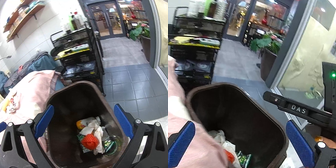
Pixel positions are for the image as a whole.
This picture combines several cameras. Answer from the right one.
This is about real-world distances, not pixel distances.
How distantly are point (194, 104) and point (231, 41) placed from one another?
413.8 centimetres

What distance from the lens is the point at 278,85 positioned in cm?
173.8

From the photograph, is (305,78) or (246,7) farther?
(246,7)

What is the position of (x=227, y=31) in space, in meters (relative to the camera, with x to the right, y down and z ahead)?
(-0.914, -2.045, 4.004)

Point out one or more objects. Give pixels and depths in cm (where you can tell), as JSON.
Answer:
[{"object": "dark brown trash bin", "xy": [279, 131], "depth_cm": 31.9}, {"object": "orange foam net", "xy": [229, 155]}]

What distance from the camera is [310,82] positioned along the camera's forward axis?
6.438ft

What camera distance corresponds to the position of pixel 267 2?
3589 mm

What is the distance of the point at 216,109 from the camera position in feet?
1.404

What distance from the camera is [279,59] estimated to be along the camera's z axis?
1593mm

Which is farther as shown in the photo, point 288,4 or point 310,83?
point 288,4

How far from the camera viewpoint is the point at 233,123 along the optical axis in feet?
1.497

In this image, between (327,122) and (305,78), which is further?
(305,78)

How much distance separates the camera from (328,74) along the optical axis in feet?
0.493

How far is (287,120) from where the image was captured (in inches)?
51.83

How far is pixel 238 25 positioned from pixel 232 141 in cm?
434.4

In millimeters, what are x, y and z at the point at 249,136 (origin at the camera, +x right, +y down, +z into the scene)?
(-5, 205, 412)

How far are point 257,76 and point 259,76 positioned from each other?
0.286ft

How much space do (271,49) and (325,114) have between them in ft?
7.208
